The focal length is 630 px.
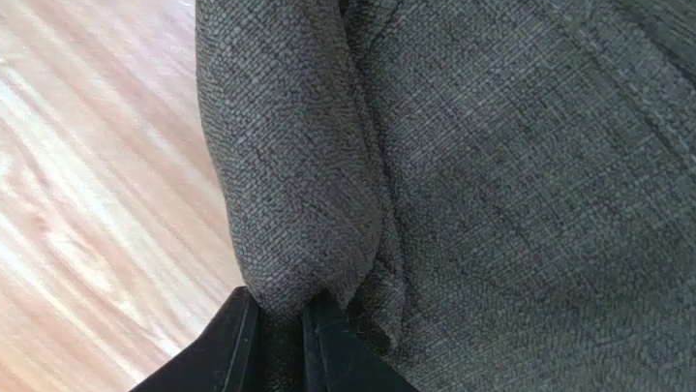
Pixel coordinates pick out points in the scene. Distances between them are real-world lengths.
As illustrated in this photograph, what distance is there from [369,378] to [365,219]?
4.9 centimetres

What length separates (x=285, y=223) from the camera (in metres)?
0.125

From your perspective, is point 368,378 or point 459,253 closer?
point 368,378

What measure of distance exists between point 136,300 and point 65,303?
25mm

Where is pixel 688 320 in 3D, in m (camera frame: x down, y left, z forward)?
(0.027, -0.073, 0.142)

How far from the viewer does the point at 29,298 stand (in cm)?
18.5

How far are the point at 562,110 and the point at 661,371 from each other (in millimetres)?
64

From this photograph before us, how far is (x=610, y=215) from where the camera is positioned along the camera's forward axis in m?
0.139

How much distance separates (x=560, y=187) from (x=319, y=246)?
0.177 ft

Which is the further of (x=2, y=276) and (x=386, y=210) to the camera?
(x=2, y=276)

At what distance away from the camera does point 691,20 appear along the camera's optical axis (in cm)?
12.7

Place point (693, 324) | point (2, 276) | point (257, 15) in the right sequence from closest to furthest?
point (257, 15)
point (693, 324)
point (2, 276)

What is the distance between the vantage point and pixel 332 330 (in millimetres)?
111

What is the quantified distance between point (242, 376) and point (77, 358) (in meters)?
0.117

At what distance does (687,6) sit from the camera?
12.6 centimetres

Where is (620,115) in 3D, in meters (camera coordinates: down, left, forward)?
(-0.016, -0.054, 0.133)

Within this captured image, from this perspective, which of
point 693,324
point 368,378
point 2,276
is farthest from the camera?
point 2,276

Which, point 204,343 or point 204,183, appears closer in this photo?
point 204,343

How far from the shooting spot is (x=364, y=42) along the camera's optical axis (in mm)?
138

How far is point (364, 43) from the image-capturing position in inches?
5.44

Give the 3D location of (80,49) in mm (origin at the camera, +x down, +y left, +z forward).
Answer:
(-37, 67, 152)

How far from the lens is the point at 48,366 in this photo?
0.636ft

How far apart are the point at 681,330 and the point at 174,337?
130 millimetres
